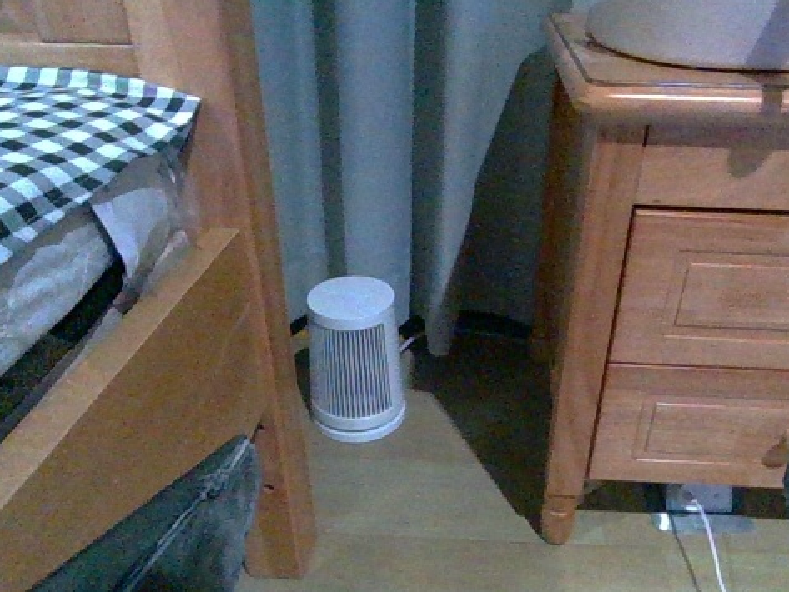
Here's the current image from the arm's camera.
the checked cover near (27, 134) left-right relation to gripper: left
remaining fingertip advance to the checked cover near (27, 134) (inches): 10.4
